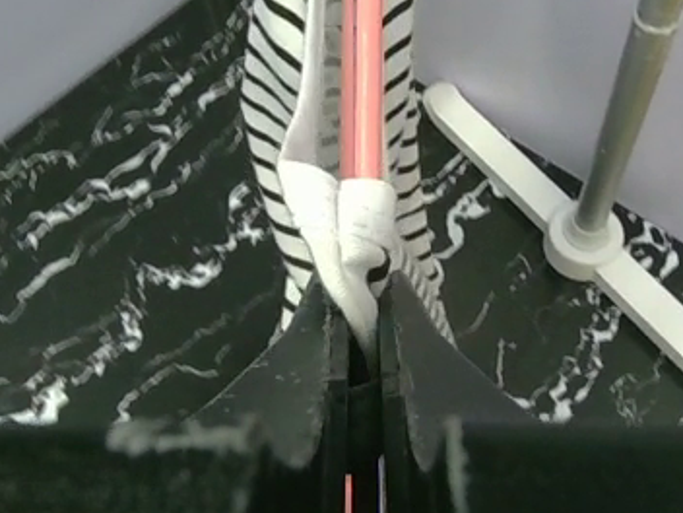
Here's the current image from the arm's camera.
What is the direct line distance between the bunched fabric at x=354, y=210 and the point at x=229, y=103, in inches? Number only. 23.6
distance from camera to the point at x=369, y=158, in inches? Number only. 4.9
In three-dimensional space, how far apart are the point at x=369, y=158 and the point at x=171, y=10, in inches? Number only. 27.7
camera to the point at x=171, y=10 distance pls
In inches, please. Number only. 30.1
